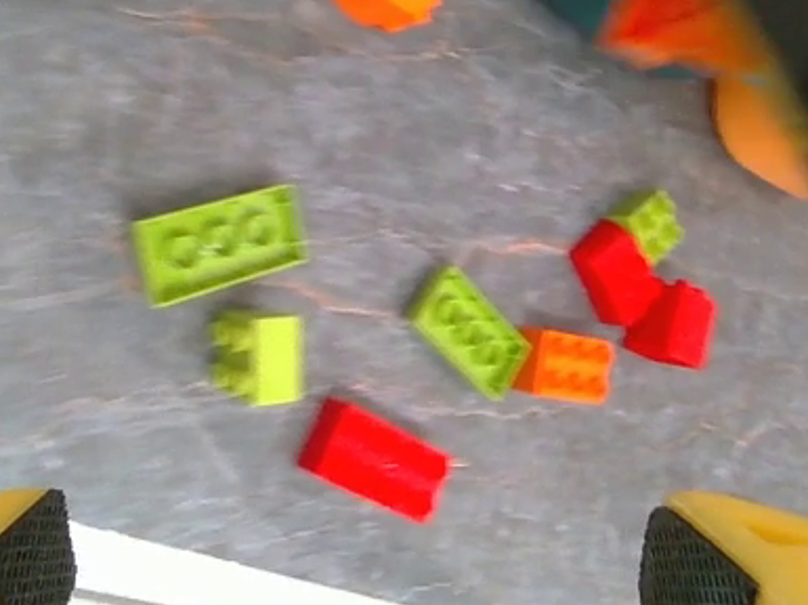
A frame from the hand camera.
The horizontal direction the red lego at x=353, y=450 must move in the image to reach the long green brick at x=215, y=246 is left.
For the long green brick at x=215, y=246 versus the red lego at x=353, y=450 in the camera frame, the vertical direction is up.
